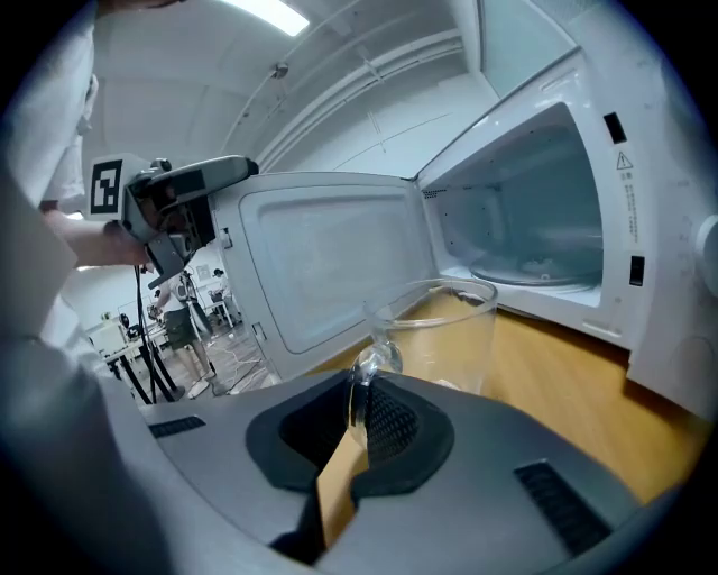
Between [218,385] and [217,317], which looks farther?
[217,317]

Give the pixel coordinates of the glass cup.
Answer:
(449, 331)

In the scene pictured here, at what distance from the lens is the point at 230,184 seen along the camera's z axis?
5.24 inches

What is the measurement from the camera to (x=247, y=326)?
160mm

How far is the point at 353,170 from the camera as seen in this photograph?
6.185ft

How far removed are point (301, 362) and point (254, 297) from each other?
94 millimetres

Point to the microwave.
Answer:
(628,170)

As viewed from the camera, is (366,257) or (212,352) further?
(212,352)

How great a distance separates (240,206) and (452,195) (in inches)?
15.76

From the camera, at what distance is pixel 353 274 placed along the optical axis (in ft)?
0.796

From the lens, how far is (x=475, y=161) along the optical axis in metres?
0.181

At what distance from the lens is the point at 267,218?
0.173 m

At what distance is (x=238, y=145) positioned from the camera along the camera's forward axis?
1.952 m

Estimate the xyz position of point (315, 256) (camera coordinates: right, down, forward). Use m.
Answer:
(-0.052, -0.034, 0.210)

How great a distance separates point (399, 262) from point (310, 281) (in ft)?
0.548

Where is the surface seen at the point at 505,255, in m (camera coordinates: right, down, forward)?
(0.321, -0.060, 0.297)

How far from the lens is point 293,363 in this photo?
7.23 inches

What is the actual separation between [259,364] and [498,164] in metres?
2.229
